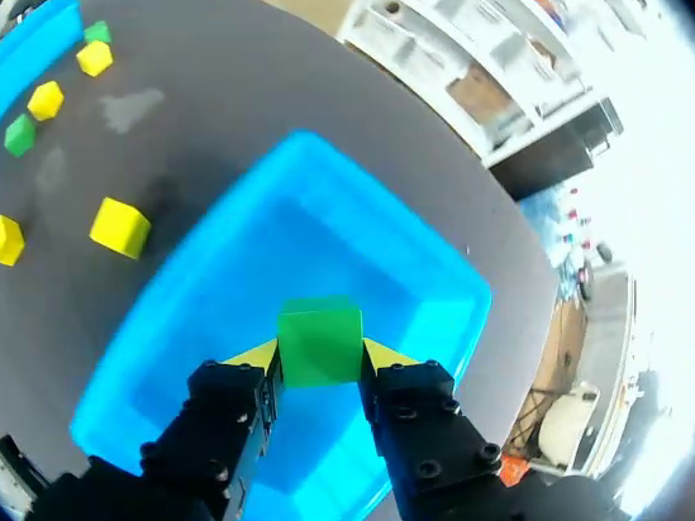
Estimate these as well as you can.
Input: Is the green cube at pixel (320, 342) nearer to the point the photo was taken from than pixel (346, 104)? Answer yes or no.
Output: yes
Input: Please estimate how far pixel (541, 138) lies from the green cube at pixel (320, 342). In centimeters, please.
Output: 146.0
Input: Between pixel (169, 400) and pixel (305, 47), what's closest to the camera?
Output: pixel (169, 400)
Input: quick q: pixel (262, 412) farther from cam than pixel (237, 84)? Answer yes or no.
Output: no
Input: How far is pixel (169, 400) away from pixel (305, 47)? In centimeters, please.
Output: 36.7
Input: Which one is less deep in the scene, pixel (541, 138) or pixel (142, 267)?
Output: pixel (142, 267)
